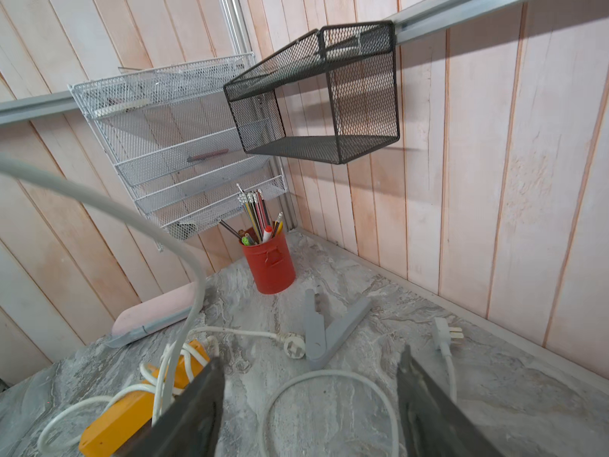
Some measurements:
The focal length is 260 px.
Tell me the distance from the camera to the spot at pixel <521, 277>. I need it in metres. Reply in plain English. Answer: From where the picture was taken, the spot at pixel <521, 277> is about 0.329m away.
distance the spot at pixel <166, 325> and the spot at pixel <249, 169>
I need it in metres. Reply in plain English. Answer: Measured in 3D, the distance from the spot at pixel <166, 325> to the spot at pixel <249, 169> is 0.377m.
Which is nearer in depth, the spot at pixel <571, 74> or the spot at pixel <569, 261>? Reply in plain English. Answer: Comparing how far the spot at pixel <571, 74> and the spot at pixel <569, 261> are from the camera, the nearer is the spot at pixel <571, 74>.
So how far away from us is the spot at pixel <166, 325> in this picture? I need it in metres. Reply in plain English. Answer: The depth of the spot at pixel <166, 325> is 0.539m.
How far is the spot at pixel <75, 64> away from the spot at pixel <569, 261>? I need it in metres. Reply in plain English. Answer: The estimated distance from the spot at pixel <569, 261> to the spot at pixel <75, 64> is 0.850m.
From the camera, how far is the spot at pixel <75, 64>? I need it in metres. Reply in plain English. Answer: The camera sees the spot at pixel <75, 64> at a depth of 0.508m.
Range to the spot at pixel <29, 363>? I need it in metres. Reply in plain English. Answer: The spot at pixel <29, 363> has a depth from the camera of 0.579m.
Let me know the depth of the spot at pixel <249, 169>. I need it in metres. Reply in plain English. Answer: The spot at pixel <249, 169> sits 0.657m from the camera.
